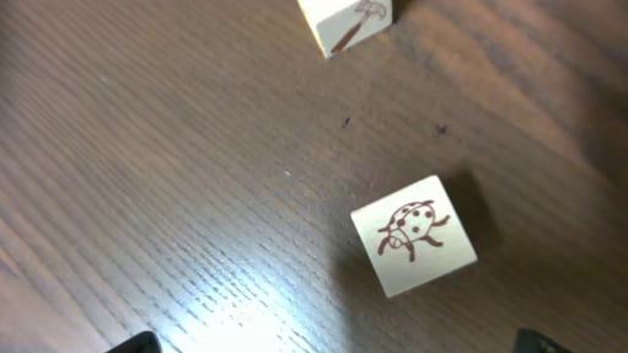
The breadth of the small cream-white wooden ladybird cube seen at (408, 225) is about 3.0 centimeters.
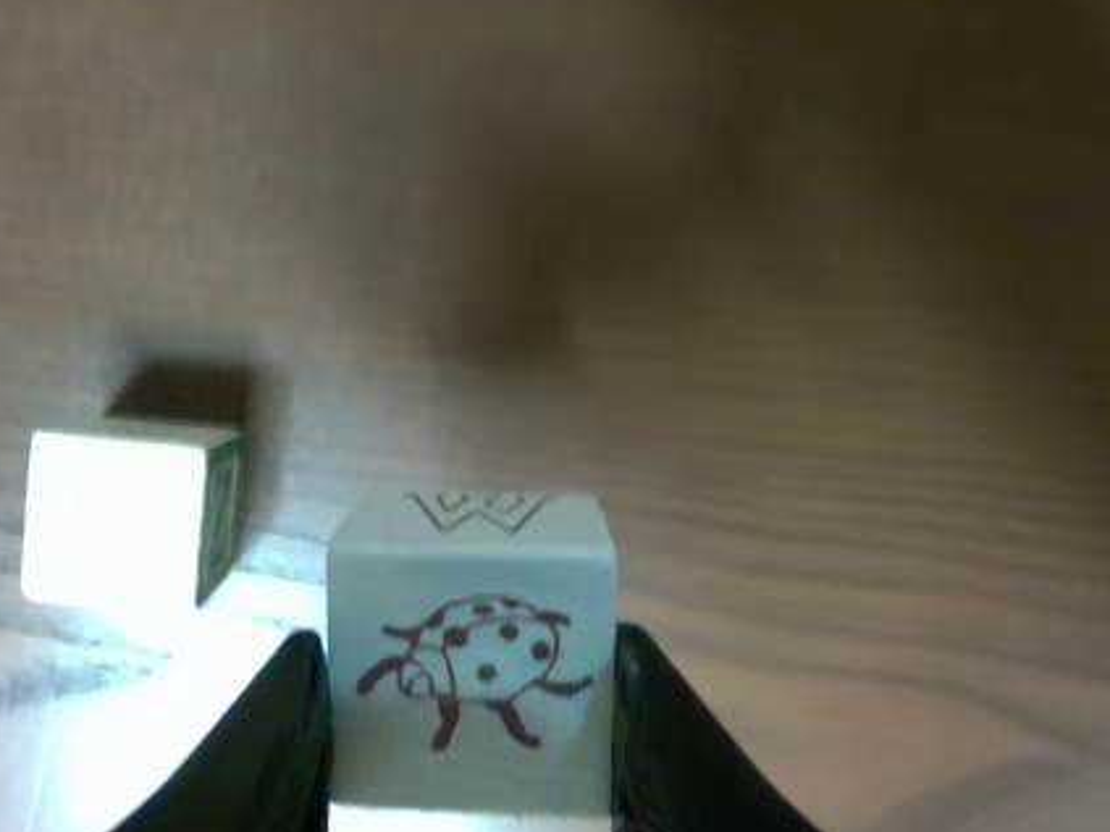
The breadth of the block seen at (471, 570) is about 2.9 centimeters.
